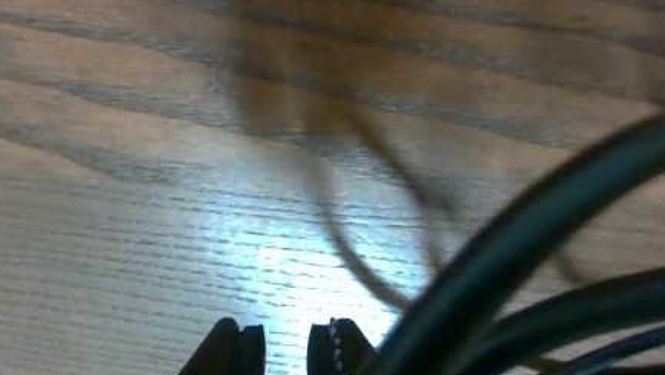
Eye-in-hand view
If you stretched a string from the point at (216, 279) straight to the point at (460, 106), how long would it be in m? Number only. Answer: 0.082
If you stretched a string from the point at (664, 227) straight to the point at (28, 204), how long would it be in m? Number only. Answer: 0.173
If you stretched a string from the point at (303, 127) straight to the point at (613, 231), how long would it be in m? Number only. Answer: 0.086
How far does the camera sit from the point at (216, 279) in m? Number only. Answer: 0.143
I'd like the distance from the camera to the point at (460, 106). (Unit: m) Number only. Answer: 0.126
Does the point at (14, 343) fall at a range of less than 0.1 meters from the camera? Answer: no
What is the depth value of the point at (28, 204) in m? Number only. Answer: 0.135
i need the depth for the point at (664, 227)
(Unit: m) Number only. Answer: 0.137
